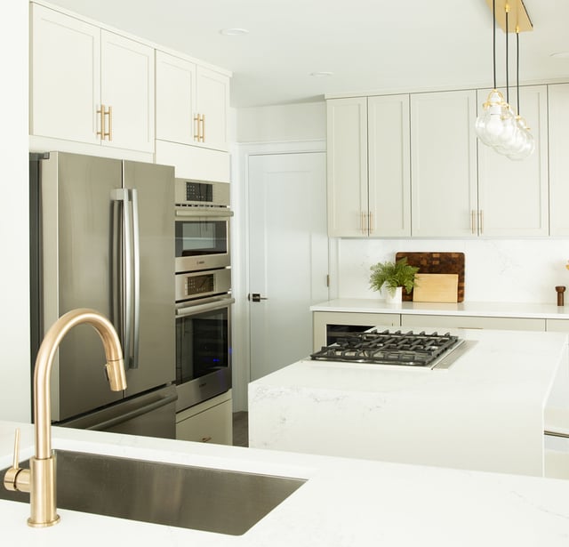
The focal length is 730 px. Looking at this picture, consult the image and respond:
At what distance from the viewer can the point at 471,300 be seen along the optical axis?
520 cm

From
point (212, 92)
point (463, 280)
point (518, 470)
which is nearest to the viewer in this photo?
point (518, 470)

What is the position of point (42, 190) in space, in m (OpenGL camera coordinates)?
(-0.98, 0.34, -2.97)

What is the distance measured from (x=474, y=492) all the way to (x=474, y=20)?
2.69 m

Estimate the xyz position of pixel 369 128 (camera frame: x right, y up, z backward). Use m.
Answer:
(0.59, 1.01, -5.07)

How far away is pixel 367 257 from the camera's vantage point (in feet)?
17.9

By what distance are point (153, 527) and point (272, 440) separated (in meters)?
1.21

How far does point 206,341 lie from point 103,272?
1.15 metres

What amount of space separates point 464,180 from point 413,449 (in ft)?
9.96

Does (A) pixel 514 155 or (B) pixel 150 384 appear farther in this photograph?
(B) pixel 150 384

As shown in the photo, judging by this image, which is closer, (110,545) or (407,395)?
(110,545)

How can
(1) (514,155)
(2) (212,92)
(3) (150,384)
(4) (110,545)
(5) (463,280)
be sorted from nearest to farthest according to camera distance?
(4) (110,545) → (1) (514,155) → (3) (150,384) → (2) (212,92) → (5) (463,280)

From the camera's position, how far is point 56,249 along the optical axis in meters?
2.94

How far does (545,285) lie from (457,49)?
186 centimetres

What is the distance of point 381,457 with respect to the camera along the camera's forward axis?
87.5 inches

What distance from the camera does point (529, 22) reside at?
133 inches

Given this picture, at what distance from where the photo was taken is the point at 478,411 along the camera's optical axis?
81.7 inches

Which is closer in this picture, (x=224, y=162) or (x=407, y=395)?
(x=407, y=395)

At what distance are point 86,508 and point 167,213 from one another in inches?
87.8

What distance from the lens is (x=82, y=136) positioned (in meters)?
3.33

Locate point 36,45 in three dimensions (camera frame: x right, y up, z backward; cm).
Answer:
(-104, 96, -308)

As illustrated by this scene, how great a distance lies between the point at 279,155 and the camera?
5.66 meters

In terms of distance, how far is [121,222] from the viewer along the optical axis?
3.24 meters
